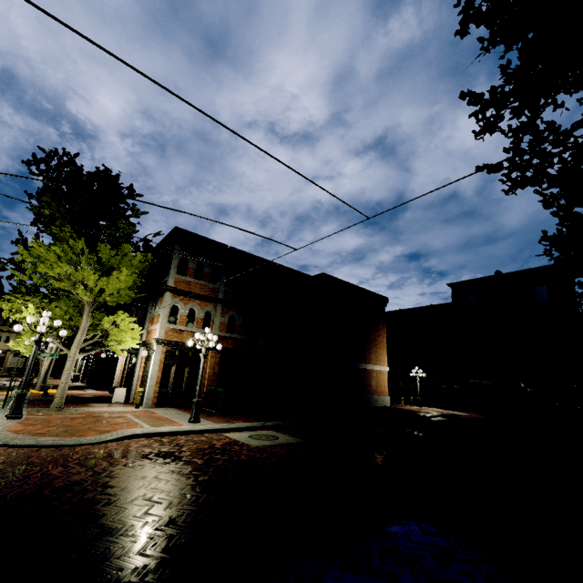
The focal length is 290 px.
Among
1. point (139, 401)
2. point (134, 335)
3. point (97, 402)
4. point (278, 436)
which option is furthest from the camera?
point (97, 402)

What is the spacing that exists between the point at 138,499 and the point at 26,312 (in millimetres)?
11033

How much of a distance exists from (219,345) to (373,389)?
18558 mm

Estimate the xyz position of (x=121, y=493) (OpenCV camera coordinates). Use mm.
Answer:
(-2862, 3399, 4910)

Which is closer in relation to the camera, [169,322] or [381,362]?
[169,322]

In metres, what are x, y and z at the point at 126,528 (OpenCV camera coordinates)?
(-2.18, 3.13, 3.84)

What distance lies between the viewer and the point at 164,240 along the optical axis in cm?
1812

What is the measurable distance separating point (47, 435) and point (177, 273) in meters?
9.78

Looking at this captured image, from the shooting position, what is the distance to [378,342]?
27.9m

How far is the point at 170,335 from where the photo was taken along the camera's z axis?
51.3 feet

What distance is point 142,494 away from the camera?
16.2ft

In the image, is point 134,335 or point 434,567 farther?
point 134,335

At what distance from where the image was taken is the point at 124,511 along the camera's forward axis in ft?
14.1

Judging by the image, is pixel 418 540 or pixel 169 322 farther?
pixel 169 322

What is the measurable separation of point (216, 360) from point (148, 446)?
9118mm

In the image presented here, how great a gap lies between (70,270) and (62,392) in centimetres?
498

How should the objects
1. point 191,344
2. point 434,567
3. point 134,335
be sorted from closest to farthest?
point 434,567 → point 191,344 → point 134,335

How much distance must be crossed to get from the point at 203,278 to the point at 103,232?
5745 millimetres

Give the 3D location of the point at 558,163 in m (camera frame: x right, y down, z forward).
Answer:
(3.97, -1.90, 4.33)

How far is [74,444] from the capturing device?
7504 millimetres

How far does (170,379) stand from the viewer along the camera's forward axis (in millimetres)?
15453

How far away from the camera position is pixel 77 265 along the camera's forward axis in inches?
475

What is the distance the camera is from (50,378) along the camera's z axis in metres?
35.0
